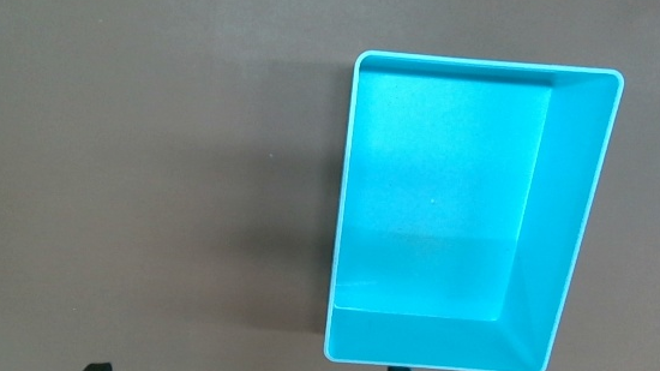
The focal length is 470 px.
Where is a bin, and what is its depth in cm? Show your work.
Position in the image: (571, 219)
Opposite edges: (340, 201), (585, 227)
Span in the image = sqrt((585 - 340)^2 + (227 - 201)^2) = 246 px
True span: about 25.1 cm
Depth = focal length * true span / span in the image = 470 * 25.1 / 246 = 48.0 cm
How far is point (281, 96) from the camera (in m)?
0.522
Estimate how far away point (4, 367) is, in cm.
64.2
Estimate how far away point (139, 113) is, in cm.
53.3
